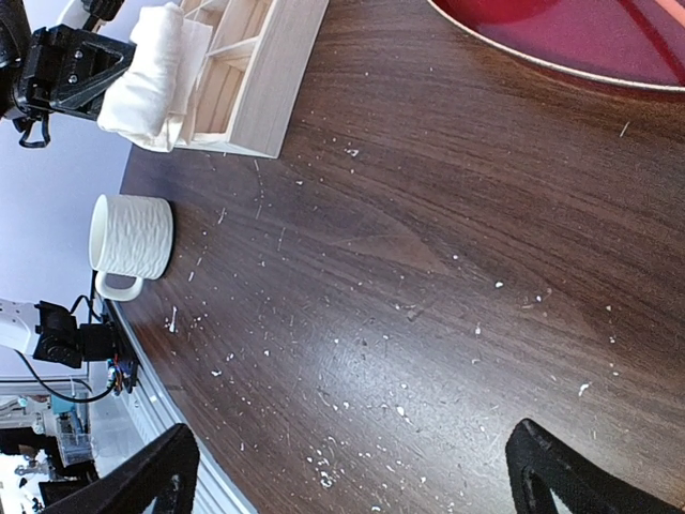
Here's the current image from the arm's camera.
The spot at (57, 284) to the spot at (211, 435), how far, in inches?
20.9 in
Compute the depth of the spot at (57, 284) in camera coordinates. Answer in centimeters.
57.3 cm
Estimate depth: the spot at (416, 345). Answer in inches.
7.6 in
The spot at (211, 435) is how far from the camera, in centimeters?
31.8 cm
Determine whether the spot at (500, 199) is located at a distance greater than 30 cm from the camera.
no
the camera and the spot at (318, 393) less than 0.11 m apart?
no
